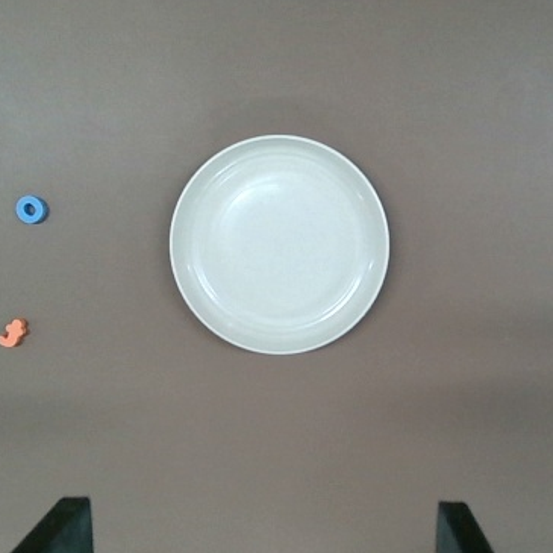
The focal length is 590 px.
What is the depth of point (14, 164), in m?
0.538
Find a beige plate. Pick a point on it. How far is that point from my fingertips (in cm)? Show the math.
Where the fingertips would meet: pixel (269, 514), depth ≈ 16.4 cm
Beige plate: pixel (279, 243), depth ≈ 54.9 cm
Ahead = object depth − fingertip depth = 54.9 − 16.4 = 38.5 cm
Right of the fingertips ≈ -1.6 cm
Down from the fingertips ≈ -11.4 cm
Straight-line distance = √(ahead² + right² + down²) = √(38.5² + (-1.6)² + (-11.4)²) = 40.2 cm
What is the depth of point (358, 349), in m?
0.571
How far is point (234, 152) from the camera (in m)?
0.517
